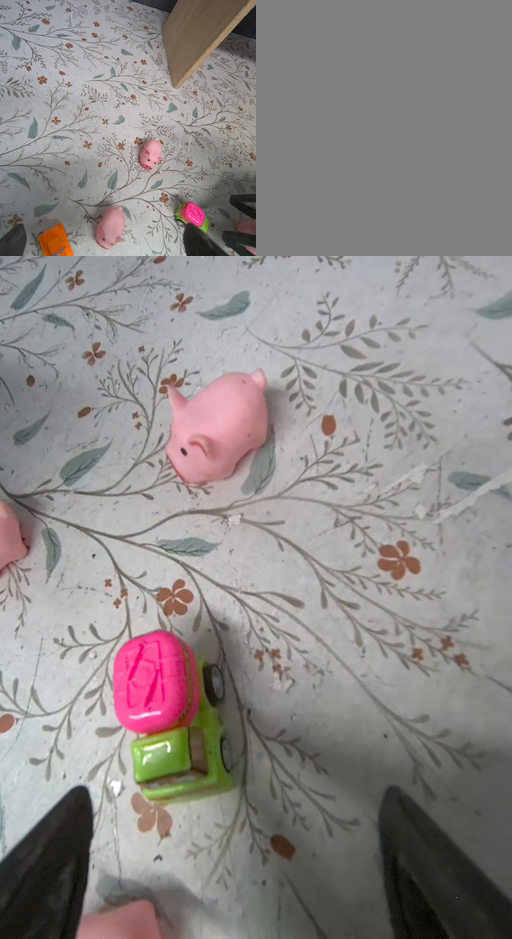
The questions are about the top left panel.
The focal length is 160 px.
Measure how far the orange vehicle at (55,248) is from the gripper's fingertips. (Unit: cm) 9.9 cm
